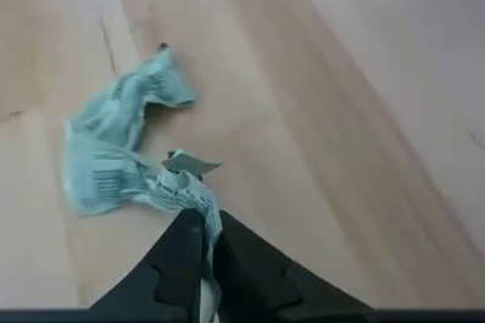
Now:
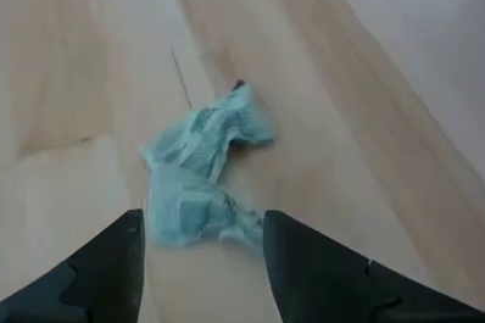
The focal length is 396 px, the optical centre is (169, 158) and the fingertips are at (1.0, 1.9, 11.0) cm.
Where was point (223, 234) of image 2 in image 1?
[136, 199]
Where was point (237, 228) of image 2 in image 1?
[145, 193]
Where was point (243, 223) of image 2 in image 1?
[149, 187]
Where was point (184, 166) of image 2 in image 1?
[105, 134]
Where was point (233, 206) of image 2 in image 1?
[143, 171]
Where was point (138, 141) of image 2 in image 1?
[64, 112]
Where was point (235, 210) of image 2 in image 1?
[145, 175]
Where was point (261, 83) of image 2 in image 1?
[187, 46]
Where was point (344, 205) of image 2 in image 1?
[260, 163]
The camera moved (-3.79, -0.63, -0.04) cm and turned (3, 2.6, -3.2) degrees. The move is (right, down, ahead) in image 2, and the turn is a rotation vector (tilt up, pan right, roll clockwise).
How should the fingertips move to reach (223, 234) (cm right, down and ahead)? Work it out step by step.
In image 1: (136, 199)
Lens distortion: small
With the camera's turn undone = (136, 199) rotated by (-3, -2.6, 3.2) degrees = (115, 218)
Shift in x = 115 − 223 = -108 px
Pixels from centre = 115 − 169 = -54 px
Depth = (focal length × move right − pixels from centre × move ahead) / shift = (396 × (-3.79) − (-54) × (-0.04)) / (-108) = (-1500.84 − 2.16) / (-108) = -1503 / (-108) = 13.9 cm
Right of the camera = (x − centre x) × depth / focal length = (223 − 169) × 13.9 / 396 = 1.9 cm
Down from the camera = (y − centre y) × depth / focal length = (234 − 158) × 13.9 / 396 = 2.7 cm
From the fingertips = (right, down, depth) − fingertips = (1.9, 2.7, 13.9) − (1.0, 1.9, 11.0) = (0.9, 0.8, 2.9) cm
Would closing now pinch that exact spot? no
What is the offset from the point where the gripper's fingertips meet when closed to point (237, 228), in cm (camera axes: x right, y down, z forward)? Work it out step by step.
In image 1: (145, 193)
Lens distortion: small
With the camera's turn undone = (145, 193) rotated by (-3, -2.6, 3.2) degrees = (124, 212)
Shift in x = 124 − 237 = -113 px
Pixels from centre = 124 − 169 = -45 px
Depth = (focal length × move right − pixels from centre × move ahead) / shift = (396 × (-3.79) − (-45) × (-0.04)) / (-113) = (-1500.84 − 1.8) / (-113) = -1502.64 / (-113) = 13.3 cm
Right of the camera = (x − centre x) × depth / focal length = (237 − 169) × 13.3 / 396 = 2.3 cm
Down from the camera = (y − centre y) × depth / focal length = (228 − 158) × 13.3 / 396 = 2.4 cm
From the fingertips = (right, down, depth) − fingertips = (2.3, 2.4, 13.3) − (1.0, 1.9, 11.0) = (1.3, 0.5, 2.3) cm
Would closing now pinch that exact spot? no
